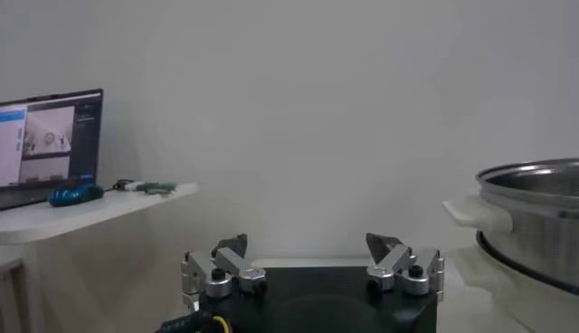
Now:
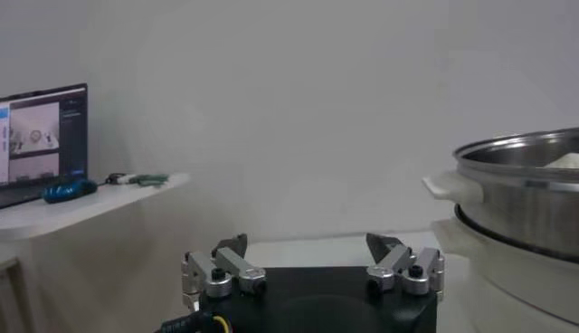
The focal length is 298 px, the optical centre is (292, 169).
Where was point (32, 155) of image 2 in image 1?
[43, 157]
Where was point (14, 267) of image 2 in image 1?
[18, 269]
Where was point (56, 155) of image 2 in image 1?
[67, 158]
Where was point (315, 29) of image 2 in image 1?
[332, 44]
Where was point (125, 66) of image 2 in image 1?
[141, 73]
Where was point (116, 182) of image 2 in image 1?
[123, 188]
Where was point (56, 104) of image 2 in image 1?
[71, 108]
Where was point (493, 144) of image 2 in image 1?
[520, 169]
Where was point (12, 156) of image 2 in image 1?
[24, 157]
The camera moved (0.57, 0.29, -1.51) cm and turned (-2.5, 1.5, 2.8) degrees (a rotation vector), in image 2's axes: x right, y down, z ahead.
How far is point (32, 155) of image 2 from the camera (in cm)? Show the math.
In image 1: (43, 157)
Lens distortion: small
Corrected for the turn = (43, 157) rotated by (2.5, -1.5, -2.8) degrees = (28, 156)
Parallax in x = 28 - 32 = -4 px, too small to triangulate
Estimated depth ≈ 70.4 cm
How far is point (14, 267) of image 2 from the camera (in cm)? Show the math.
In image 1: (18, 269)
Lens distortion: small
Corrected for the turn = (18, 269) rotated by (2.5, -1.5, -2.8) degrees = (12, 270)
Parallax in y = 270 - 267 = 3 px, too small to triangulate
Estimated depth ≈ 94.0 cm
